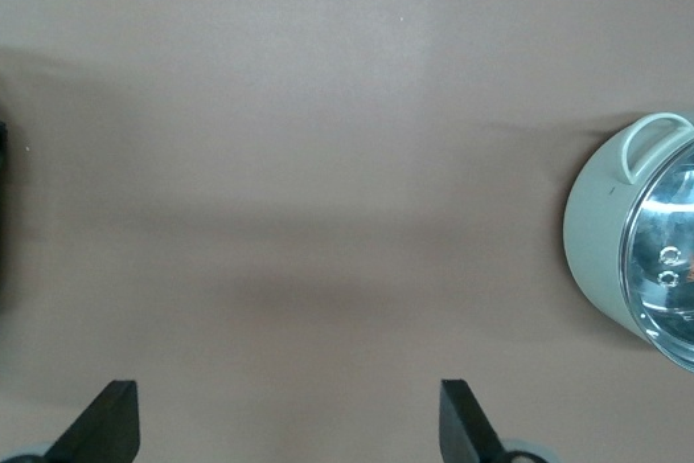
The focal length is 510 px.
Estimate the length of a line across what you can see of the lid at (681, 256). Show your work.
Actual size ≈ 20.0 cm
Endpoints: (681, 148), (681, 364)
Apparent size = 364 − 148 = 216 px
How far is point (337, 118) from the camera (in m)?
0.570
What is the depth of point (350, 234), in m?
0.591
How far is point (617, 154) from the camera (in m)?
0.459
